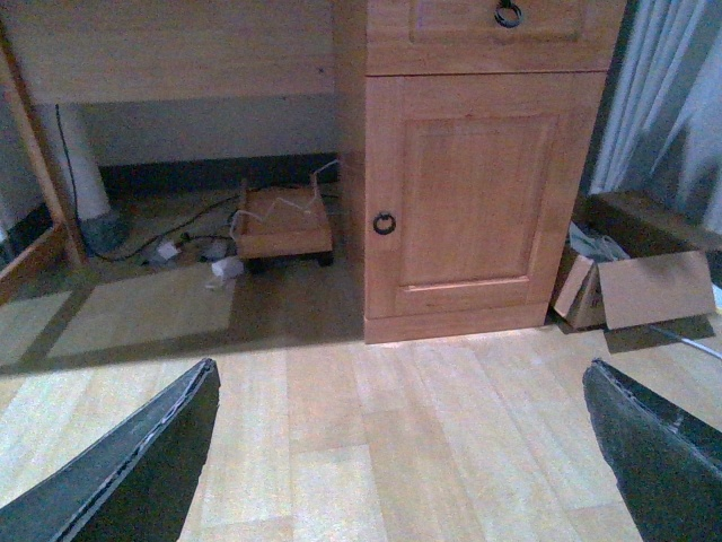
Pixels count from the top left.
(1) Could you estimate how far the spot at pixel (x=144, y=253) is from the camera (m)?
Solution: ~1.346 m
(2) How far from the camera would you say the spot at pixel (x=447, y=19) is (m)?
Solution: ~0.673 m
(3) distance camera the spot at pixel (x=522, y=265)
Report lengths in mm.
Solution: ~905 mm
